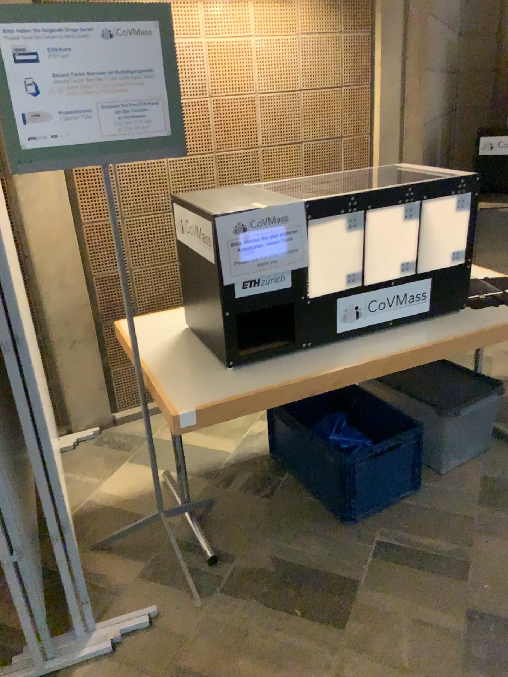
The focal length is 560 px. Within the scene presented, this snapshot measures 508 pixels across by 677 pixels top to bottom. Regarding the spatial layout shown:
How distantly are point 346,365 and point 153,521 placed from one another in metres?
0.99

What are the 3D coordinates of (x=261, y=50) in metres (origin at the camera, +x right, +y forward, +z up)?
(0.04, 2.74, 1.37)

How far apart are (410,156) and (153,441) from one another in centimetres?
348

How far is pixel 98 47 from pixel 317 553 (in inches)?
70.7

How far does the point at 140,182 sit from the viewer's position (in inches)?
106

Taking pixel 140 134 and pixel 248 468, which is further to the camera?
pixel 248 468

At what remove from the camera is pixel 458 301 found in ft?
7.23

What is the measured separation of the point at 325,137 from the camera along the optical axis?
10.0 feet

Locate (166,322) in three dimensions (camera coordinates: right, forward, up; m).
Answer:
(-0.35, 2.29, 0.03)

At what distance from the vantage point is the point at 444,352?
2.05m

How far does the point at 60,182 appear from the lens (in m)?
2.48

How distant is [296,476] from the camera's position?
2.44 m

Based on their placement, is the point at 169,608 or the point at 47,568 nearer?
the point at 169,608

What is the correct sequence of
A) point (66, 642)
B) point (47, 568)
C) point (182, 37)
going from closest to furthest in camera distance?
point (66, 642) → point (47, 568) → point (182, 37)

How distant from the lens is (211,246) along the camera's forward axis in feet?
5.66

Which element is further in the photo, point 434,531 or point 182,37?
point 182,37

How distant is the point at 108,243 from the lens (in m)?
2.70

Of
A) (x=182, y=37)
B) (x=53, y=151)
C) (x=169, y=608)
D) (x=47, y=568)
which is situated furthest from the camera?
(x=182, y=37)

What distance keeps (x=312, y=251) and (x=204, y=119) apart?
126 centimetres

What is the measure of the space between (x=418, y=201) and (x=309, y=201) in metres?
0.42

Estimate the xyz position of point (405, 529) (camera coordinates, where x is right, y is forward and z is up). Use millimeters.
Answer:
(584, 2166, -760)

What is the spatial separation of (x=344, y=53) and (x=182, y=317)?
1.73m

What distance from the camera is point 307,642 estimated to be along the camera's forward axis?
173cm
